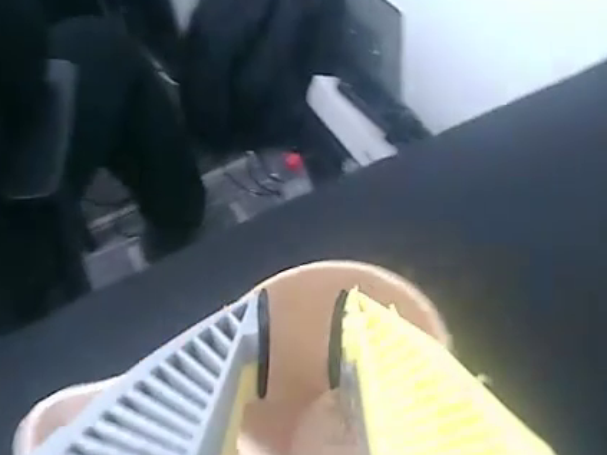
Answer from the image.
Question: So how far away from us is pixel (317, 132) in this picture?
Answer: 131.7 cm.

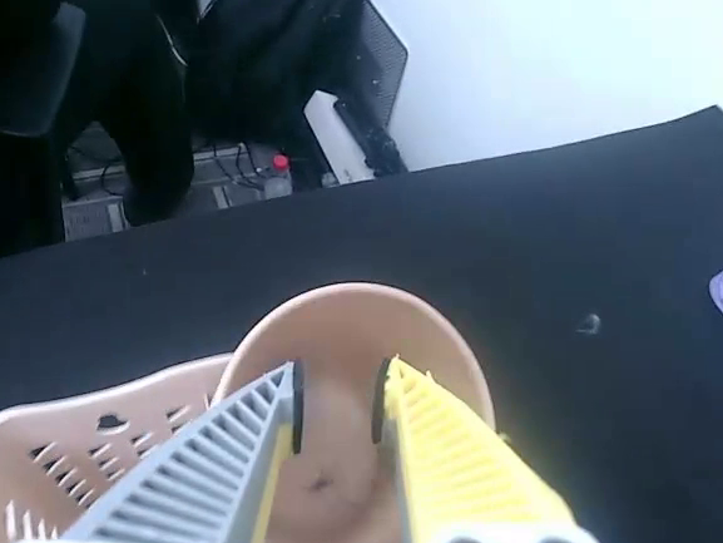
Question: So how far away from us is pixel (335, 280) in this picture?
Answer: 41.5 cm.

